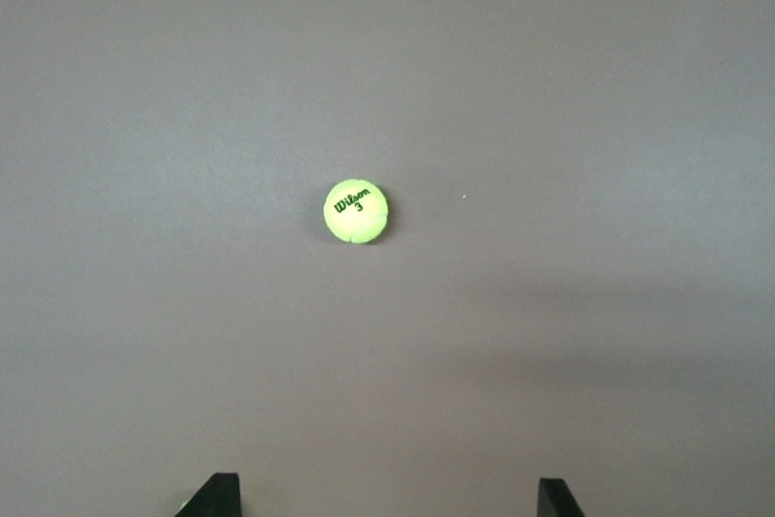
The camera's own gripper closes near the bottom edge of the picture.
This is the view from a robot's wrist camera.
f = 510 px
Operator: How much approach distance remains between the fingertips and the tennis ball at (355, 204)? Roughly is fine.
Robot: Something like 15 inches.
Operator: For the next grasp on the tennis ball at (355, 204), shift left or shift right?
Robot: Left, that's it.
